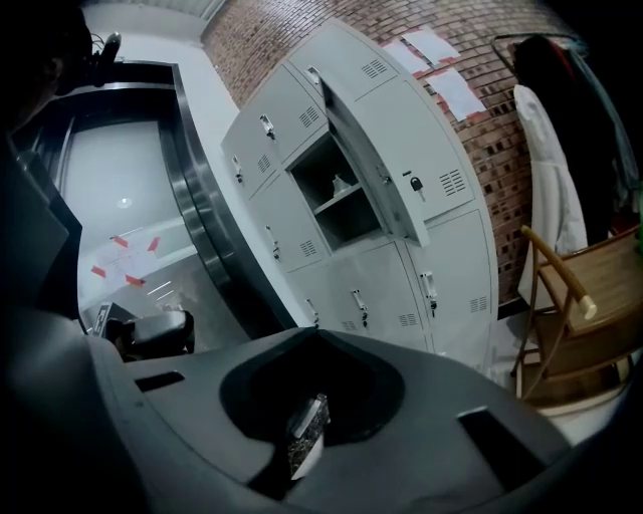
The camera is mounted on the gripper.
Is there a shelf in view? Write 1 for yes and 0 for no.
1
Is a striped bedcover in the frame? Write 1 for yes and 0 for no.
0
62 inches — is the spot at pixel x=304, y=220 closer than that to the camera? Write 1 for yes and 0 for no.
1
